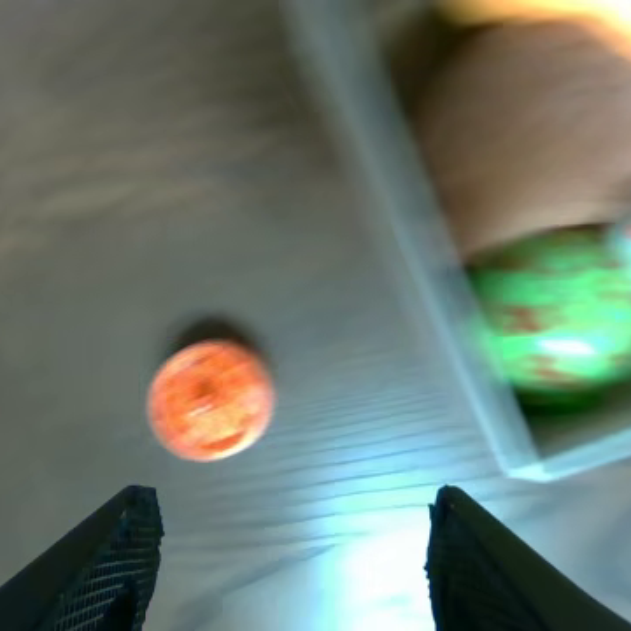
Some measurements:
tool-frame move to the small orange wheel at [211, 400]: 1.2 inches to the left / 2.8 inches down / 5.4 inches forward.
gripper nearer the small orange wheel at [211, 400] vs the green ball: The green ball.
